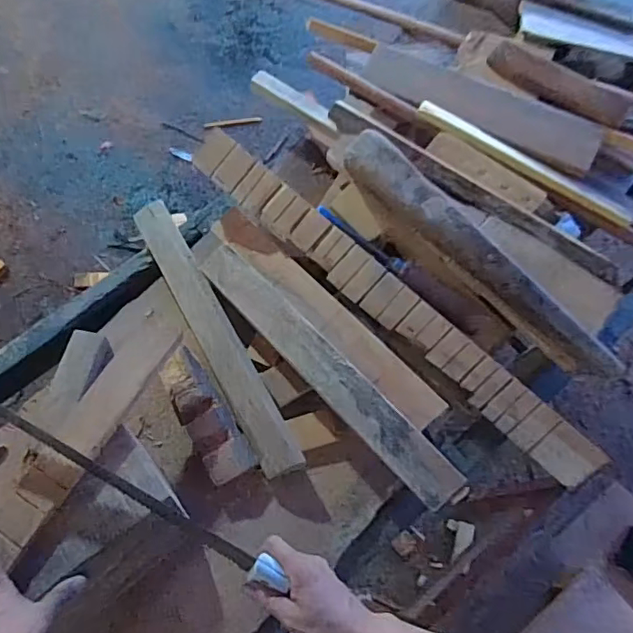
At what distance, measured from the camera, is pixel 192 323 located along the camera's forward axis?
72.0 centimetres

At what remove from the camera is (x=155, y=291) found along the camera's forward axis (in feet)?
2.454

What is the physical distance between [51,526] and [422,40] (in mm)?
897

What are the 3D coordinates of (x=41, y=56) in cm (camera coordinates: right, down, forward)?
(-91.1, -86.0, 173.9)

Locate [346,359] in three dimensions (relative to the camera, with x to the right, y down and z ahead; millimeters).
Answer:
(31, 53, 688)

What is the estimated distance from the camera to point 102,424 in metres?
0.579

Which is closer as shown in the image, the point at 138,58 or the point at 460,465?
the point at 460,465

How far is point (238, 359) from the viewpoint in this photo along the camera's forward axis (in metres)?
0.696

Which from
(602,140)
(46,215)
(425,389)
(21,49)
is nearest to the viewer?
(425,389)

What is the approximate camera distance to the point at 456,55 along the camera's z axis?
919mm

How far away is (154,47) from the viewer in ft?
5.983

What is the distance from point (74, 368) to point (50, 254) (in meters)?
0.904

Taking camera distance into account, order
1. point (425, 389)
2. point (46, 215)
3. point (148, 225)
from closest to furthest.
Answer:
point (425, 389) < point (148, 225) < point (46, 215)

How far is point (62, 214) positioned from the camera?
150.1 centimetres

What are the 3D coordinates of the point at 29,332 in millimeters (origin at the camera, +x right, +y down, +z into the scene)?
(-404, 22, 722)

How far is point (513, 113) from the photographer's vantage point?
2.856 feet

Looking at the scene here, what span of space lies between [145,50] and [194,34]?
0.175 m

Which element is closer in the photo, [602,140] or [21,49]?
[602,140]

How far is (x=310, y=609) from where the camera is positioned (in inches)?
20.25

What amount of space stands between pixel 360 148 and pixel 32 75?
147.7 centimetres

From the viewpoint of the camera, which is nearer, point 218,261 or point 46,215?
point 218,261

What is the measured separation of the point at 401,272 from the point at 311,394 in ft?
0.635

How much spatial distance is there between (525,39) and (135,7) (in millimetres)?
1505
